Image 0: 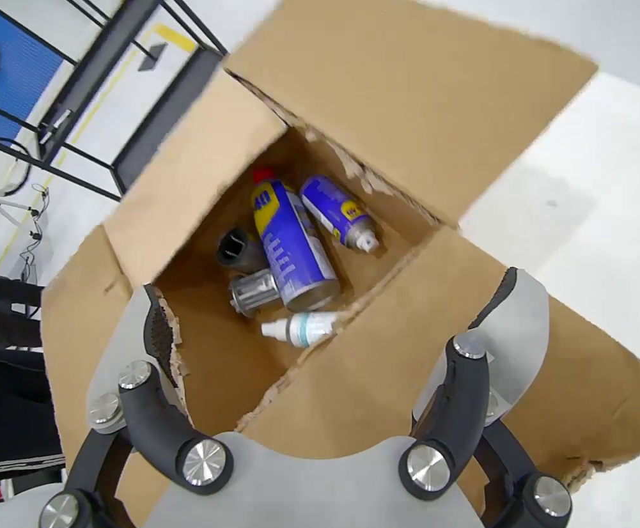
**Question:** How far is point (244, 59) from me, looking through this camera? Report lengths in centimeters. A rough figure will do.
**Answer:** 31

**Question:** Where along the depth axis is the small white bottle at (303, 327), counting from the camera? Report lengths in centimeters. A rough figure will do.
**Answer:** 33

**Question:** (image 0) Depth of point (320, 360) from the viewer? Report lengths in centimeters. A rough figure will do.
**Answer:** 20

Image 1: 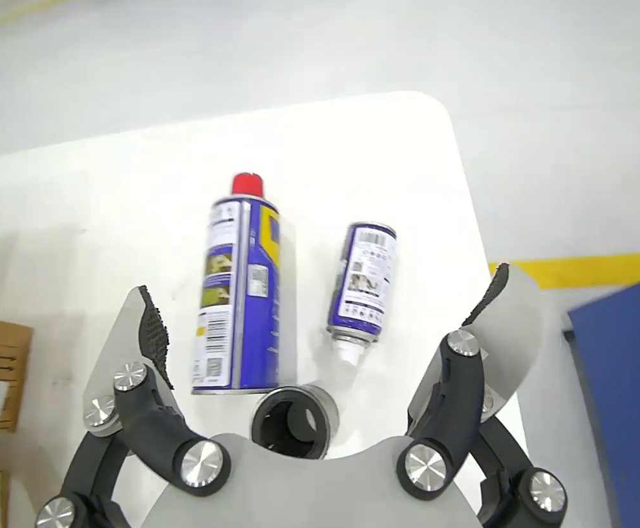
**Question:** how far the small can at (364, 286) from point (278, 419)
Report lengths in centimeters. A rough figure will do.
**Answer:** 11

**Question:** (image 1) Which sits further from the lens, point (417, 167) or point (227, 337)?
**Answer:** point (417, 167)

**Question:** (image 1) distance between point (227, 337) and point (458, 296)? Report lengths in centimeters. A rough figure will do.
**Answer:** 19

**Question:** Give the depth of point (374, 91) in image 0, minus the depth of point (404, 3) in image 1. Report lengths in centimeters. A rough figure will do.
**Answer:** -123

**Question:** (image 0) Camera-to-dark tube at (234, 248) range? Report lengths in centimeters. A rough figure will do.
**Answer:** 38

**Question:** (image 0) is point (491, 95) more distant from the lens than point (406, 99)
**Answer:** nope

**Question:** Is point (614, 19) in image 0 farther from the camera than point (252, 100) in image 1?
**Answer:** nope

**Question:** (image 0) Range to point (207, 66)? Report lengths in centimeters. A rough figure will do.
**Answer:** 140

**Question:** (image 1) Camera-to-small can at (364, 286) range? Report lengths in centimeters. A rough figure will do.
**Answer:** 24

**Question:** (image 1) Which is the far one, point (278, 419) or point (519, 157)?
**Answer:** point (519, 157)

